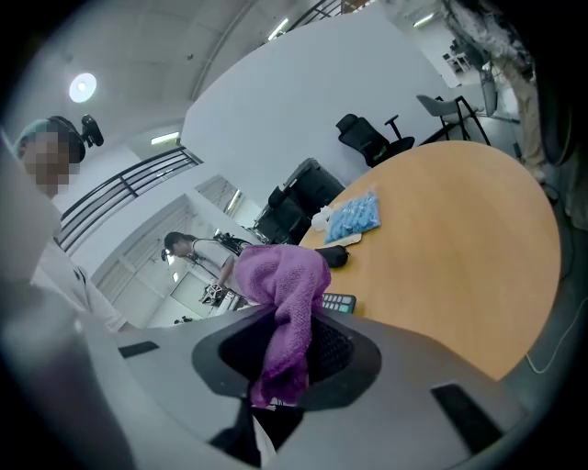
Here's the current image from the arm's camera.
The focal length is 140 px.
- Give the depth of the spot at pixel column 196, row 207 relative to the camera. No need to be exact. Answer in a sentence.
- From the lens, the spot at pixel column 196, row 207 is about 2.2 meters away.
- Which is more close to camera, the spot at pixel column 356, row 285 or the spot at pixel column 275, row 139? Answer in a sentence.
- Of the spot at pixel column 275, row 139 and the spot at pixel column 356, row 285, the one nearer the lens is the spot at pixel column 356, row 285.
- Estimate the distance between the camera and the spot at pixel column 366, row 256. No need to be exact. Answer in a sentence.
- The spot at pixel column 366, row 256 appears at a camera distance of 0.4 meters.
